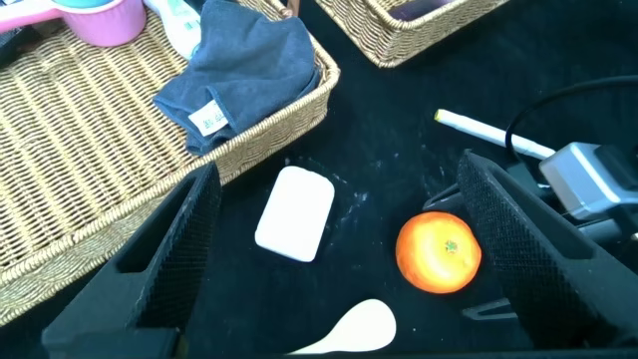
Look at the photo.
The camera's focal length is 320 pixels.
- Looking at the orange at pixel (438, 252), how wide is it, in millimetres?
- The true width of the orange at pixel (438, 252) is 76 millimetres.
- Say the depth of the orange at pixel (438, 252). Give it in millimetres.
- In this image, the depth of the orange at pixel (438, 252) is roughly 280 millimetres.
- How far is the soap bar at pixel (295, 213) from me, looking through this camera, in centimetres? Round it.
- The distance between the lens and the soap bar at pixel (295, 213) is 31 centimetres.
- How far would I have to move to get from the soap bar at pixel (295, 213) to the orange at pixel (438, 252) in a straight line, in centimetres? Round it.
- The direct distance between the soap bar at pixel (295, 213) and the orange at pixel (438, 252) works out to 13 centimetres.
